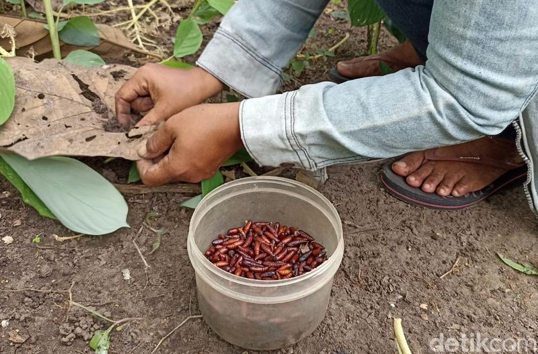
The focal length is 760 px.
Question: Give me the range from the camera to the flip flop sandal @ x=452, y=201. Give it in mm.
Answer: 894

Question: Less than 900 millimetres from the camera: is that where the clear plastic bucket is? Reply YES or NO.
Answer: YES

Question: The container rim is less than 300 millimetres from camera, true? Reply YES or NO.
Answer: NO

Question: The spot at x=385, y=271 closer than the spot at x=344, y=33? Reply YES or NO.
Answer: YES

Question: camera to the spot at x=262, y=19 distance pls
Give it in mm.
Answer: 865

